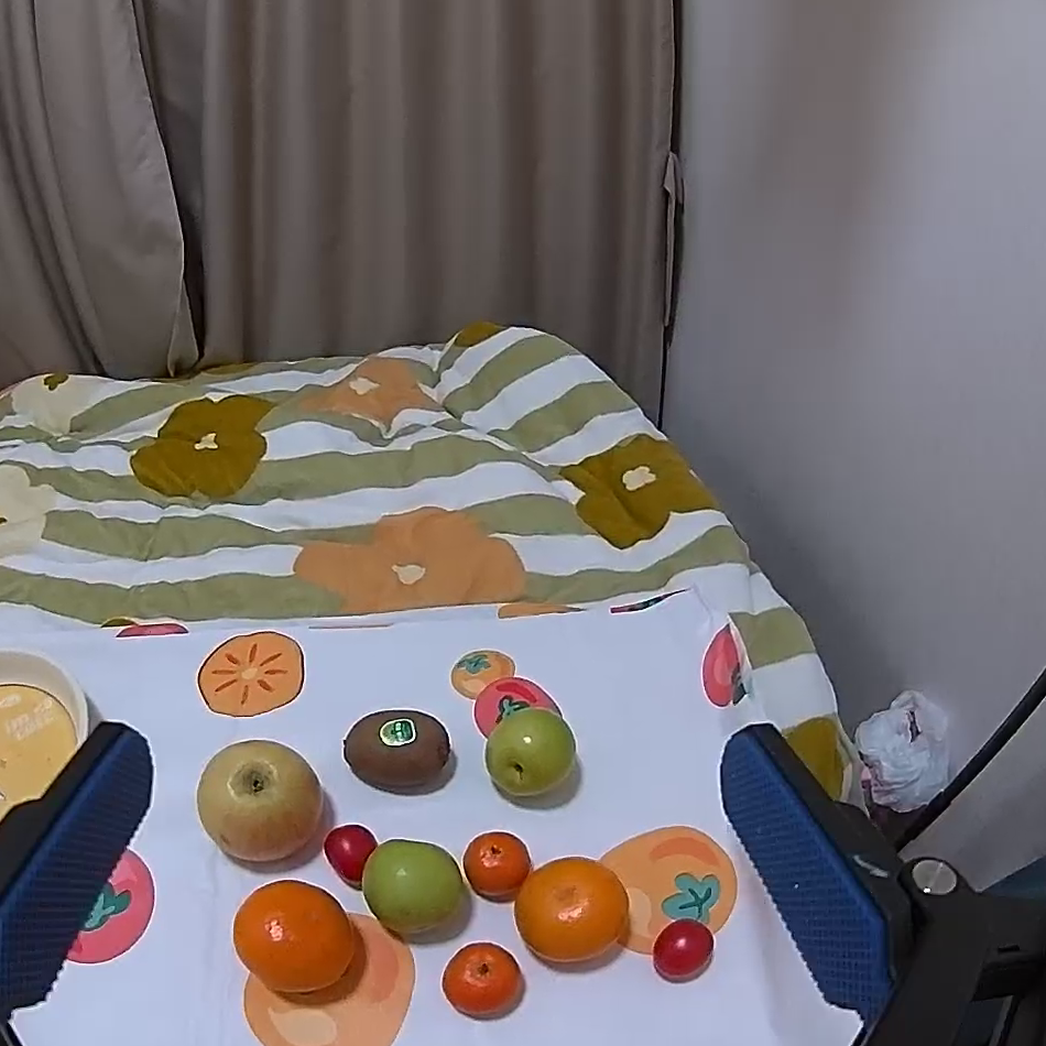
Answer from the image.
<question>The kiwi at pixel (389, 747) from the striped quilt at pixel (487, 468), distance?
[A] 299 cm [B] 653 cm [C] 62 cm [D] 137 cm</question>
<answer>C</answer>
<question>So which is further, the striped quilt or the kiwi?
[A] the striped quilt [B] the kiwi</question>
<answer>A</answer>
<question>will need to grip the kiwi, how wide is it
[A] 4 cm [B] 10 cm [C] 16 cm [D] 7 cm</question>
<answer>D</answer>
